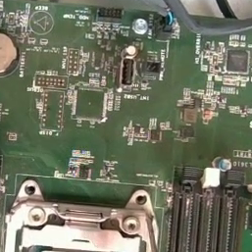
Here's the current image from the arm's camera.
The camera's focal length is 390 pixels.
From the camera, how far is the spot at pixel <79, 55>?
19.9 cm

Range to the cpu cover @ <74, 237>?
18.5 cm

Can you tell if the green motherboard @ <91, 109> is more than 9 cm away from the camera?
Yes

How far does the spot at pixel <16, 136> lie from the point of view of this shot?
19.2 cm

What's the distance from my viewpoint to the spot at pixel <232, 65>?
20.8 cm

At what distance from the camera does the spot at pixel <209, 250> appear?
19.7 cm

does the camera sit more than 10 cm from the spot at pixel <48, 142>
Yes

